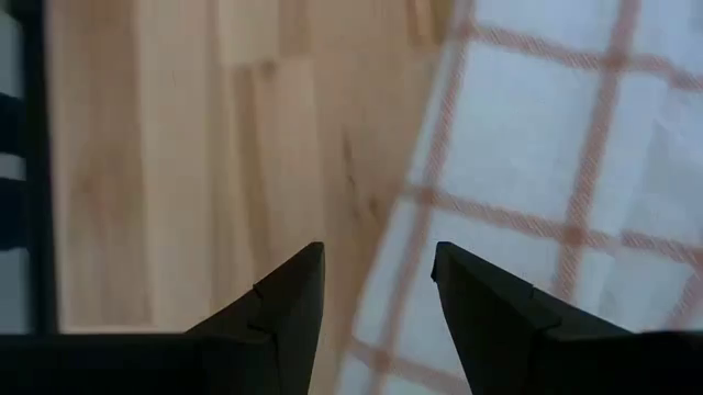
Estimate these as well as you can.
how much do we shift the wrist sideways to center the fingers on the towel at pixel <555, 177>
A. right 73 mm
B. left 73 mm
A

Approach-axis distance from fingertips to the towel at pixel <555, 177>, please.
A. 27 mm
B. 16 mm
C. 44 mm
C

